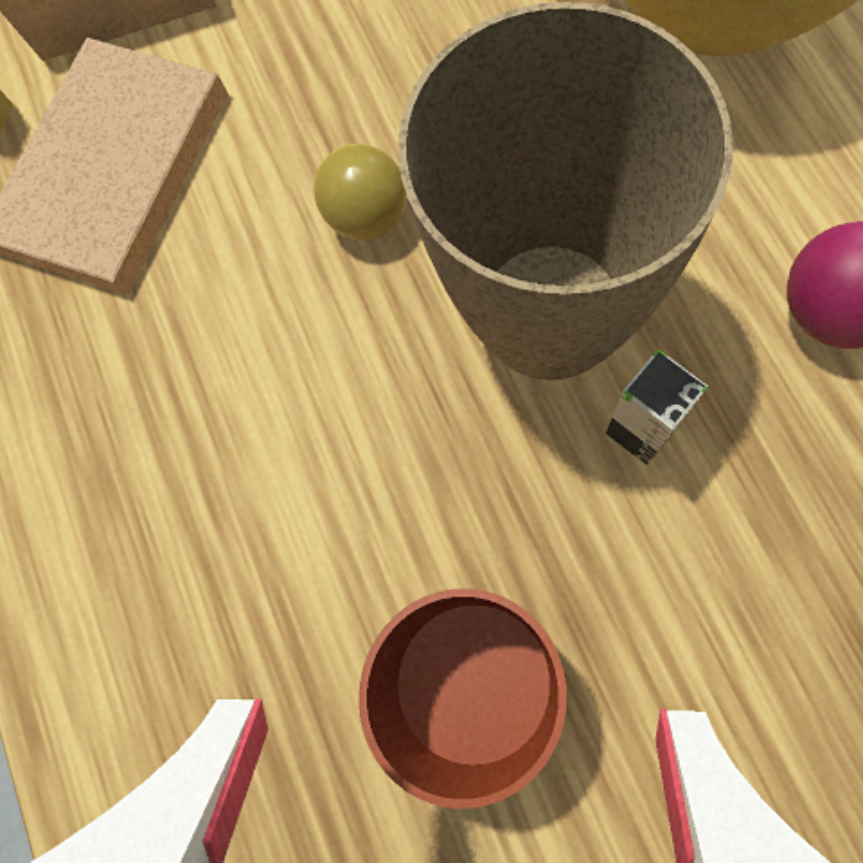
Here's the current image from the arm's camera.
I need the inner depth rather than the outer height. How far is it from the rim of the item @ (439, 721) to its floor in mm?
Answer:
Approx. 47 millimetres.
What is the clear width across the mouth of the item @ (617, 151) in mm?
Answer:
Approx. 77 millimetres.
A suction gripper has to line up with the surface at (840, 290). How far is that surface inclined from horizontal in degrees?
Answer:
Approx. 43 deg.
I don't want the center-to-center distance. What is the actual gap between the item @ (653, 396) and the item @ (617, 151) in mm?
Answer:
Approx. 9 millimetres.
